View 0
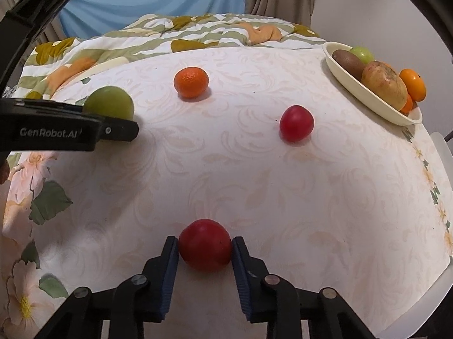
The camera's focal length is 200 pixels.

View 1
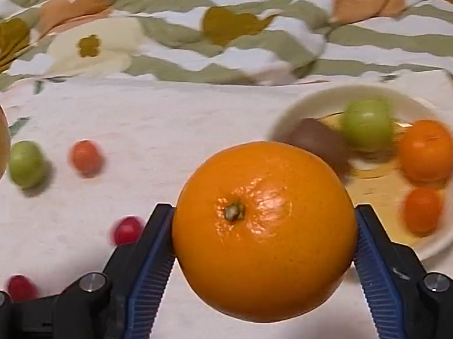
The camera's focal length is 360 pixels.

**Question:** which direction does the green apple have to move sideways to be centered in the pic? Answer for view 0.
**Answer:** right

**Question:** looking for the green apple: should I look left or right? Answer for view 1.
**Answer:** right

